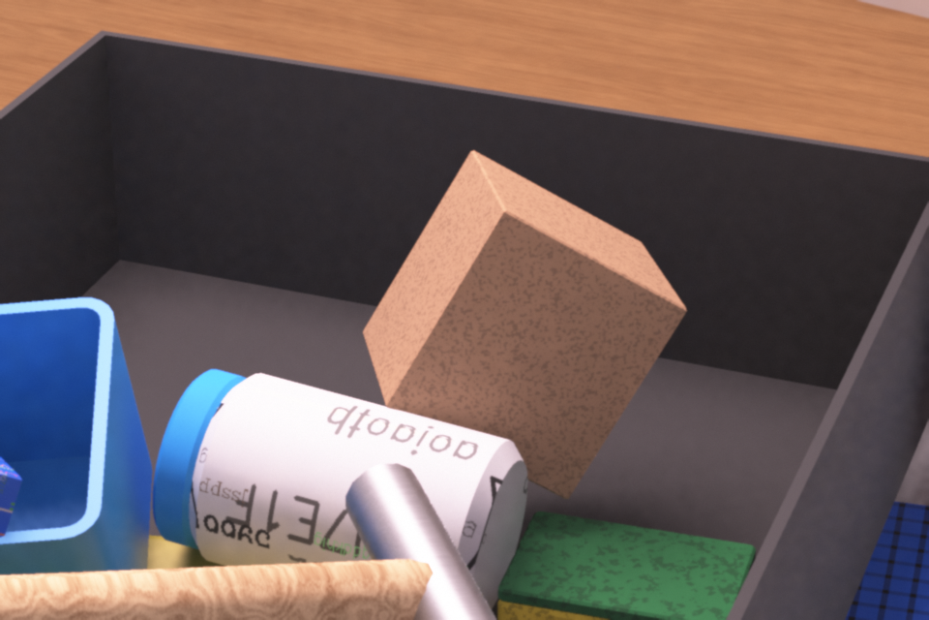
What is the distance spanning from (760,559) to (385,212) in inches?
16.14

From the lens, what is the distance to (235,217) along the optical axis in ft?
4.13

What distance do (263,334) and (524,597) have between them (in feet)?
0.92

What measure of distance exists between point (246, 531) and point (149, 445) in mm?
175

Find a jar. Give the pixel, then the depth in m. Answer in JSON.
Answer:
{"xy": [300, 465], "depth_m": 0.972}

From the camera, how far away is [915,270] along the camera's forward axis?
3.475ft

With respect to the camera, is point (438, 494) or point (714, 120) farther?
point (714, 120)

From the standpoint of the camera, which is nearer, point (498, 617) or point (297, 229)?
point (498, 617)

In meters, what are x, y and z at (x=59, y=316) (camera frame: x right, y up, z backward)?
(-0.150, -0.002, -0.994)

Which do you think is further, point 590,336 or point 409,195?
point 409,195

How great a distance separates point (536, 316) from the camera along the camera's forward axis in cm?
99.6

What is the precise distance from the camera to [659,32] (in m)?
3.58

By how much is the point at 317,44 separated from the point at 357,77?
235.2 cm

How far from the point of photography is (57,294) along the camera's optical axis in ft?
4.06

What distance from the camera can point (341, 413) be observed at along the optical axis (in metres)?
0.99

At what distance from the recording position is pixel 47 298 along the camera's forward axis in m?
1.23

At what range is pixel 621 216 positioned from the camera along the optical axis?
1.19 metres

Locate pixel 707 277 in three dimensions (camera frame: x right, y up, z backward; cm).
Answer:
(10.8, 1.4, -118.5)
